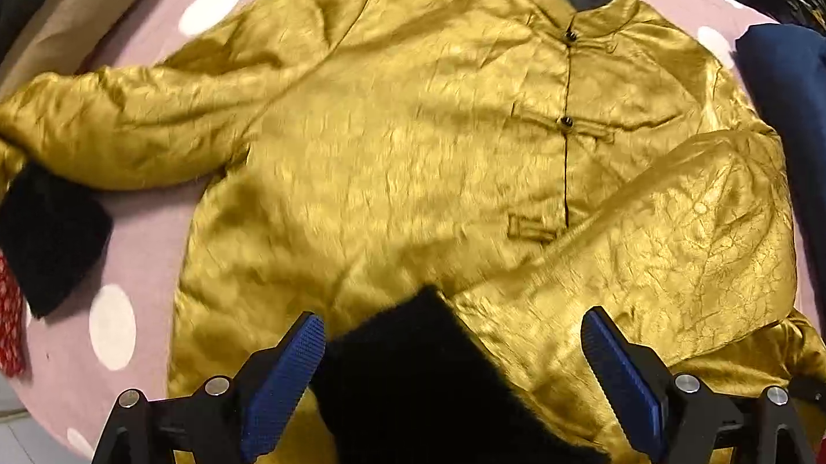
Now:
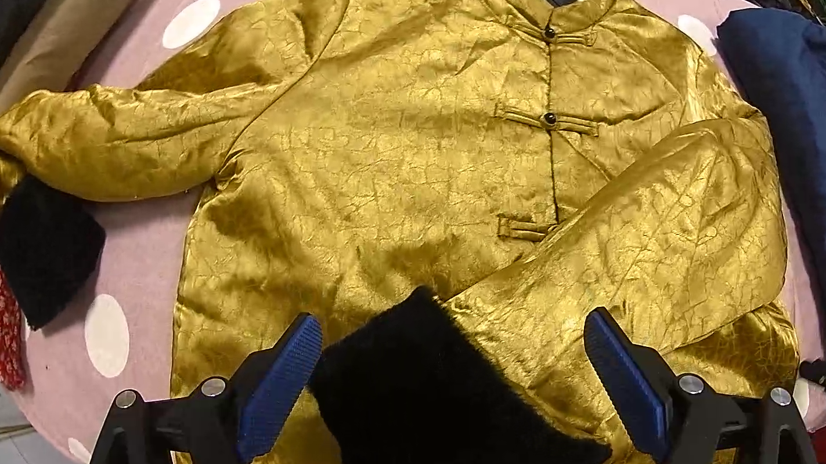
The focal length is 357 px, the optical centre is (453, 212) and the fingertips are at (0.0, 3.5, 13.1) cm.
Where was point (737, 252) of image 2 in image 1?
[752, 264]
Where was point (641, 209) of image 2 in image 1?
[654, 214]
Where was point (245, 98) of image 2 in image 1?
[260, 85]
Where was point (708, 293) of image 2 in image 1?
[721, 304]
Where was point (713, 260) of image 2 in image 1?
[728, 271]
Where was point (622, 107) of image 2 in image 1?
[639, 114]
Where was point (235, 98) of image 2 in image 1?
[249, 85]
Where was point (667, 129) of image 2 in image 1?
[684, 137]
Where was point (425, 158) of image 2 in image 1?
[440, 154]
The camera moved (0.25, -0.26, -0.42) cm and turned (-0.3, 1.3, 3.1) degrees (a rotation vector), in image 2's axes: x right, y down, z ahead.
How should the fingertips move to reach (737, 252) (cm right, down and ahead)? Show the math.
Same point in image 1: (752, 264)
Lens distortion: too large to triangulate
Depth by eye: about 20.1 cm
Right of the camera: about 21.0 cm
Down from the camera: about 3.0 cm
From the fingertips = (right, down, depth) - fingertips = (21.0, 3.0, 20.1) - (0.0, 3.5, 13.1) = (21.0, -0.5, 7.0) cm
Would closing now pinch that exact spot? no
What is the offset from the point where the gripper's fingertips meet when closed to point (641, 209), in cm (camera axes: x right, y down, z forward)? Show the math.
Same point in image 1: (654, 214)
Lens distortion: too large to triangulate
Depth by eye: about 18.4 cm
Right of the camera: about 10.7 cm
Down from the camera: about -0.2 cm
From the fingertips = (right, down, depth) - fingertips = (10.7, -0.2, 18.4) - (0.0, 3.5, 13.1) = (10.7, -3.7, 5.3) cm
Would closing now pinch that exact spot? no
